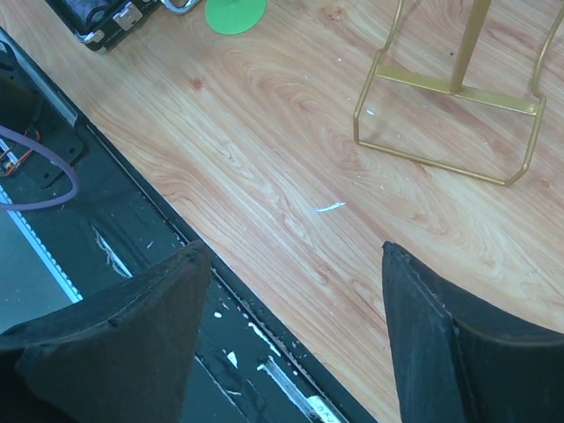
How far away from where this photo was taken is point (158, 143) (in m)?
0.467

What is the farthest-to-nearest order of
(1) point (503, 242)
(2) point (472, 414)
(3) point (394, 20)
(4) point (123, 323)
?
(3) point (394, 20) > (1) point (503, 242) > (4) point (123, 323) > (2) point (472, 414)

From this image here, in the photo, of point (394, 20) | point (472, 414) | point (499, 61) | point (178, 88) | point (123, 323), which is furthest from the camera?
point (178, 88)

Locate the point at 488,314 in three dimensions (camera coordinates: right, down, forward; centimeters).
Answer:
(4.1, 2.0, 8.0)

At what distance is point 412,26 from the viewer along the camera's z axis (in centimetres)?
42.3

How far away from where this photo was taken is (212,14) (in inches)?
18.95

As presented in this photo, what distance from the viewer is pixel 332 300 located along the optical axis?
0.389 metres

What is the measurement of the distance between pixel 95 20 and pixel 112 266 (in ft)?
0.909

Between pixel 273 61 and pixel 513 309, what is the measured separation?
1.125 ft

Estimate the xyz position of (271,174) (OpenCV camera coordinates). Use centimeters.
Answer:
(-1.0, -3.8, 42.8)

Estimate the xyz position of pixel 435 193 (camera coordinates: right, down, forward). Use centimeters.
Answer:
(14.6, -1.7, 38.5)

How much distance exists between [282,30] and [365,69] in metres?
0.107

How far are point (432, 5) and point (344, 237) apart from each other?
10.36 inches

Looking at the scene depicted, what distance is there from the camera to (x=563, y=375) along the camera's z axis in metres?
0.043

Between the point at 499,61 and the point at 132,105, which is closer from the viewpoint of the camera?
the point at 499,61

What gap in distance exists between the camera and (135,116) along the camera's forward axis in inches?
18.91

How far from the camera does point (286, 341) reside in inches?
15.46

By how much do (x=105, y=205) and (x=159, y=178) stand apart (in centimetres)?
6.7

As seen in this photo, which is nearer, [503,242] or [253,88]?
[503,242]

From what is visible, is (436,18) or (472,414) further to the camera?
(436,18)

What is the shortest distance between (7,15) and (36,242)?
1.036 ft

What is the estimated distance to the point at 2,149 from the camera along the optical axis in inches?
20.11

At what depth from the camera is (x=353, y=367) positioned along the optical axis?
0.373 meters
